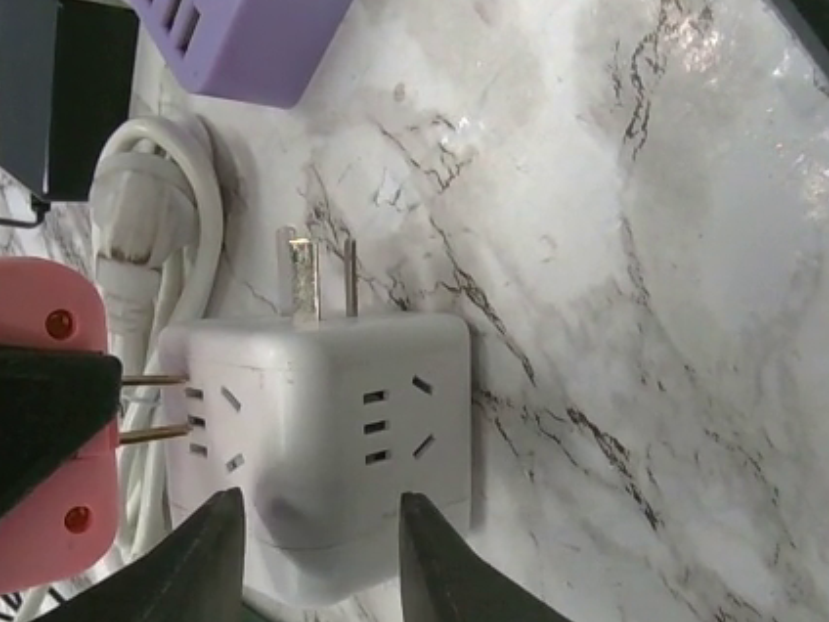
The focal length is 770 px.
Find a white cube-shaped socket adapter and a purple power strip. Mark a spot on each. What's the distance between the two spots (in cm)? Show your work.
White cube-shaped socket adapter: at (331, 419), depth ≈ 14.9 cm
Purple power strip: at (243, 12), depth ≈ 18.1 cm
Offset across the image ≈ 9.9 cm
Depth offset = 18.1 - 14.9 = 3.2 cm
Total distance = √(offset across the image² + depth offset²) = √(9.9² + 3.2²) = 10.4 cm
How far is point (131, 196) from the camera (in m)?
0.221
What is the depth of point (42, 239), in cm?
36.2
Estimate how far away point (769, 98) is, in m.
0.128
